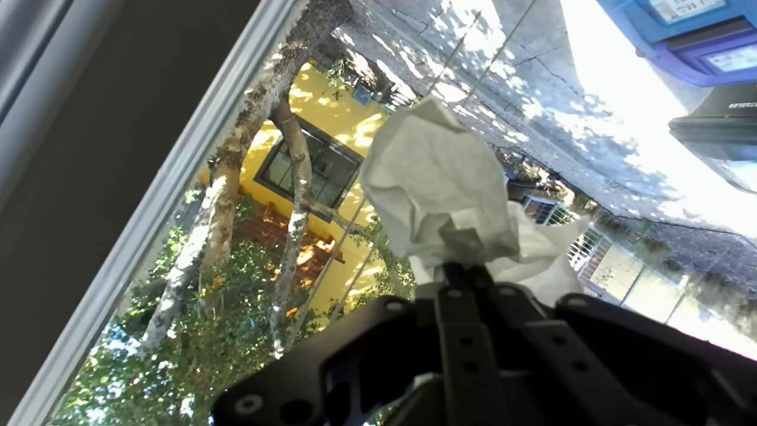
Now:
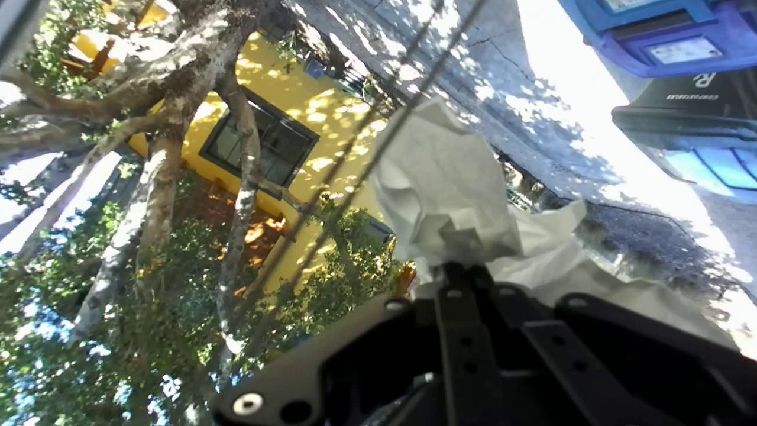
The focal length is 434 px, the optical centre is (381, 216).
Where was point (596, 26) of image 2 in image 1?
[649, 38]
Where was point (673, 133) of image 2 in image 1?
[739, 142]
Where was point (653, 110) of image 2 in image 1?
[715, 119]
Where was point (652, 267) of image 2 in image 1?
[722, 289]
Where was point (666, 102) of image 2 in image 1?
[728, 111]
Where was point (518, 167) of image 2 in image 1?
[569, 185]
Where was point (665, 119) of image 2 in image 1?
[728, 129]
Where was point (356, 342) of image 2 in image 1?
on the gripper
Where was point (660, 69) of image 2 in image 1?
[720, 77]
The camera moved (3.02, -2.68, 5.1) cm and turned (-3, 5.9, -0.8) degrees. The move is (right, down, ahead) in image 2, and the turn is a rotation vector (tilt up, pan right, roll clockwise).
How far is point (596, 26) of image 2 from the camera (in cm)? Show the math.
In image 1: (649, 38)
Lens distortion: small
With the camera's turn undone = (649, 38) rotated by (3, -5.9, 0.8) degrees = (598, 25)
Disparity in x = 598 - 596 = 2 px, too small to triangulate
Depth ~ 146.9 cm
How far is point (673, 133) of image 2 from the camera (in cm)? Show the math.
In image 1: (739, 142)
Lens distortion: small
With the camera's turn undone = (739, 142) rotated by (3, -5.9, 0.8) degrees = (674, 129)
Disparity in y = 129 - 133 = -4 px, too small to triangulate
Depth ~ 177.8 cm
